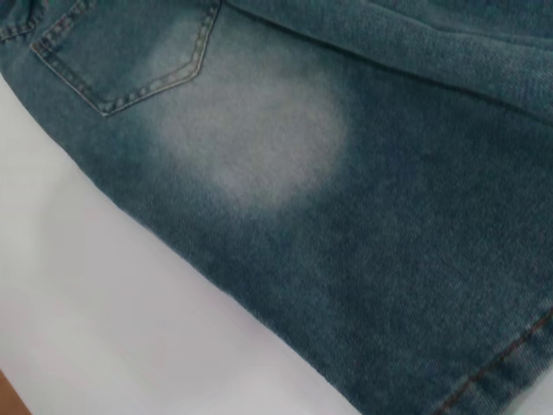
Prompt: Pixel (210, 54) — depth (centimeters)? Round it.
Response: About 27 centimeters

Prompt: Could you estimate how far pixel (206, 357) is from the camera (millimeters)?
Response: About 219 millimeters

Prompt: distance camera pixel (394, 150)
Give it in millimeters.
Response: About 212 millimeters

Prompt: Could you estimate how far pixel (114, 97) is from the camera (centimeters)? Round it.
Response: About 28 centimeters

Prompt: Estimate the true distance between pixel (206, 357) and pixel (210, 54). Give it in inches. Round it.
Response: About 6 inches

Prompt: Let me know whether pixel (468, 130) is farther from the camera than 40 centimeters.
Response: No

